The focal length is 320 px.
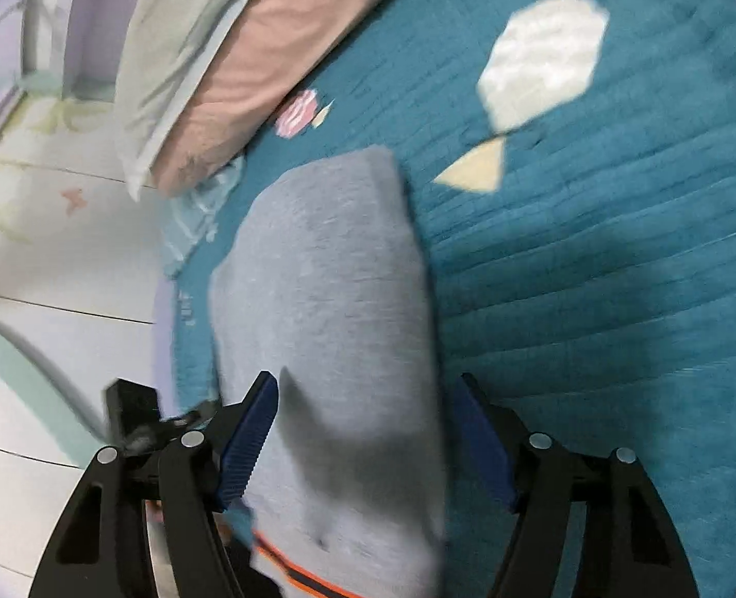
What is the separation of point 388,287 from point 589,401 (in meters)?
0.085

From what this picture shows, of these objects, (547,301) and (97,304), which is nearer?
(547,301)

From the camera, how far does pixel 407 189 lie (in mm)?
156

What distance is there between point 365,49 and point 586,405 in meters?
0.292

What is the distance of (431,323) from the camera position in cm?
12.9

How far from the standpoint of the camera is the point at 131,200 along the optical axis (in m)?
0.687

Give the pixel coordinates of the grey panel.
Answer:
(332, 322)

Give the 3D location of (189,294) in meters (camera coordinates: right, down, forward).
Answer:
(-0.390, -0.010, 0.620)

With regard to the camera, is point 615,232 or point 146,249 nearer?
point 615,232

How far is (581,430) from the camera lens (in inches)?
3.04

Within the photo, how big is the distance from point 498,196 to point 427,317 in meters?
0.057

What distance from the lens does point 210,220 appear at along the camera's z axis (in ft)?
1.829

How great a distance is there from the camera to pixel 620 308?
7.3cm

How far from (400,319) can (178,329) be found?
71.2cm

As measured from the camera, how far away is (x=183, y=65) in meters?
0.256

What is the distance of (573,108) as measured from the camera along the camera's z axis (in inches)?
3.39

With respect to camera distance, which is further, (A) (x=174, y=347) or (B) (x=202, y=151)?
(A) (x=174, y=347)

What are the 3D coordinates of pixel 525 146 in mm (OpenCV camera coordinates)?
(63, -60, 104)
